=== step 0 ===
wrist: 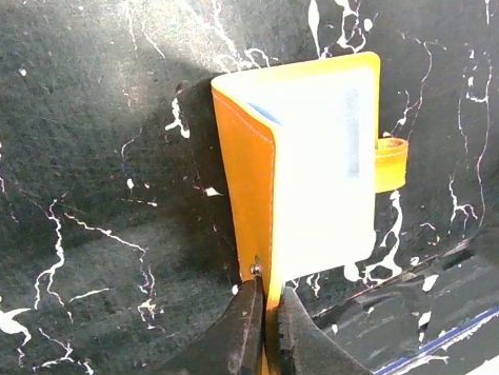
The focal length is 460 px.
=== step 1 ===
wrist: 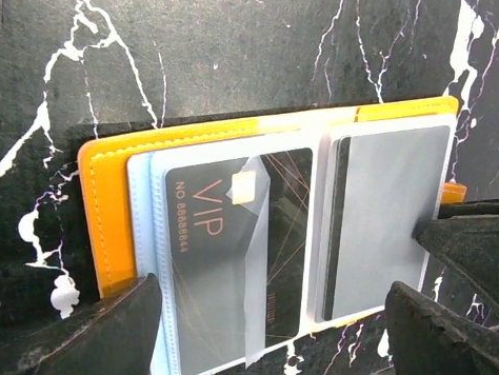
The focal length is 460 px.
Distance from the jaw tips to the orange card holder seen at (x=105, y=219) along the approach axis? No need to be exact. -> roughly 8 millimetres
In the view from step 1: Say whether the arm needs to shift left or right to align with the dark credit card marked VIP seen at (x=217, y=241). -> left
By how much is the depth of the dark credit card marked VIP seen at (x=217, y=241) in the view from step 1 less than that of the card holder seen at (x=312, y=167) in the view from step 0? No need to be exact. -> 44 millimetres
